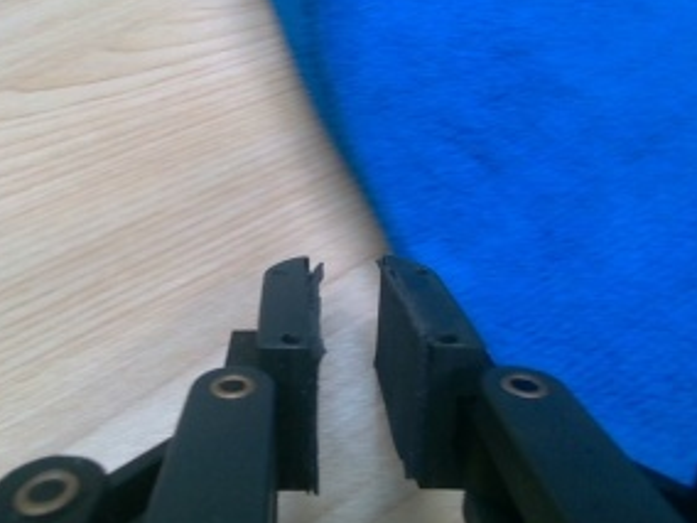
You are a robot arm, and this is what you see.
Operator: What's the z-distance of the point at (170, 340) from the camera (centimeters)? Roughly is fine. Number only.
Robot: 11
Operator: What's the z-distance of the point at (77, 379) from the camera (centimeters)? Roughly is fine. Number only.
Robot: 11
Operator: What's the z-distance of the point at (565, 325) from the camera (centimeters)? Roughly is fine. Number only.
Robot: 10
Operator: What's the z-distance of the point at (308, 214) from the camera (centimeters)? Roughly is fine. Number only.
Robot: 13
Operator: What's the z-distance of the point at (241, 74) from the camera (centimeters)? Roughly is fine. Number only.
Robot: 15
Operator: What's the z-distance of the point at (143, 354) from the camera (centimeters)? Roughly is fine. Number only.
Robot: 11
